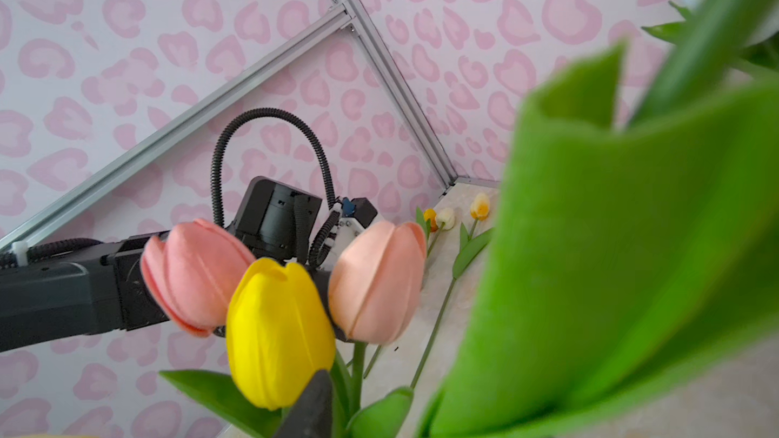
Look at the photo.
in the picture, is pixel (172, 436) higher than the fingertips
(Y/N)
N.
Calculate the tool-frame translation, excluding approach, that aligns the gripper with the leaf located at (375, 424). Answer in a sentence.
To line the gripper up with the leaf located at (375, 424) in its own frame, it should move 0.4 inches left and 1.8 inches down.
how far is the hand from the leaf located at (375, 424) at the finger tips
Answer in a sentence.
The straight-line distance between the gripper tips and the leaf located at (375, 424) is 2.0 inches.
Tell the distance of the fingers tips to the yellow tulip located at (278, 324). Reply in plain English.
Straight-line range from the fingertips to the yellow tulip located at (278, 324): 1.8 inches.
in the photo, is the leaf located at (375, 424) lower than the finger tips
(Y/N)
Y.
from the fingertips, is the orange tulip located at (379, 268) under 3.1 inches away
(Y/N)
Y
